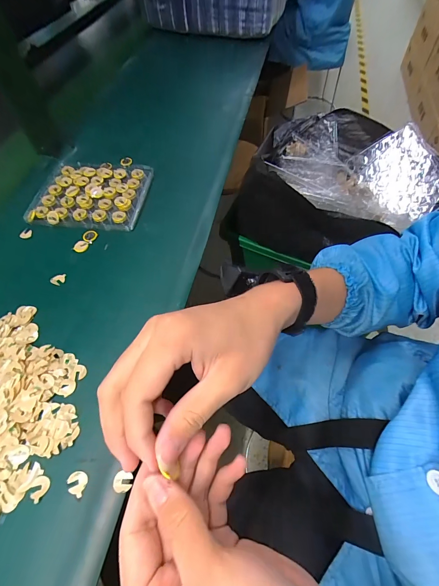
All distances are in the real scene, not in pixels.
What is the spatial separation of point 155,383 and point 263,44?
1.16 meters

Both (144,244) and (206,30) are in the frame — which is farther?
(206,30)

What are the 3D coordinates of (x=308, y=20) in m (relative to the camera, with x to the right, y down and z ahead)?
(0.471, -1.444, 1.491)

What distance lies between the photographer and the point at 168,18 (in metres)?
0.74

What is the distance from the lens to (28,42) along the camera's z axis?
0.91 metres

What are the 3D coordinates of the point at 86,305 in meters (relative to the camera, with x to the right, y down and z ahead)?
(-0.171, 0.016, 0.362)

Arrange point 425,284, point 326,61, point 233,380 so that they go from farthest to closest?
point 326,61 > point 425,284 > point 233,380

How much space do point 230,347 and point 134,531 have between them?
119 mm

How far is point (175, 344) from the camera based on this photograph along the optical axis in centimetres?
17.0

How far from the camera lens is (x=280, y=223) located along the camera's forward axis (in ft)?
1.70

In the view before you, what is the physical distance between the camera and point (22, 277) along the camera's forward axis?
0.38m

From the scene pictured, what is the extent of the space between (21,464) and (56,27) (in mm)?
1182

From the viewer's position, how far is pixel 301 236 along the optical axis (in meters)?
0.52

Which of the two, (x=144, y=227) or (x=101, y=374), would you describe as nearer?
(x=101, y=374)

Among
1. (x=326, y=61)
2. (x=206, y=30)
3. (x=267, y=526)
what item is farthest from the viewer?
(x=326, y=61)

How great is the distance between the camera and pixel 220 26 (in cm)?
74.8

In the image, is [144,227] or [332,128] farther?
[332,128]

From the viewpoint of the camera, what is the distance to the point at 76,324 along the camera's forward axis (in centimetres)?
34.7

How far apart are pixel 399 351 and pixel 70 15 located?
3.909ft

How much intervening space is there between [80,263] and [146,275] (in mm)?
96

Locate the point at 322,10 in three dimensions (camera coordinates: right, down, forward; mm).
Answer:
(652, -1788, 1783)

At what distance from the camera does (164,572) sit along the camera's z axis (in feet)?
0.51

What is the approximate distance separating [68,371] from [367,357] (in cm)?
37.2
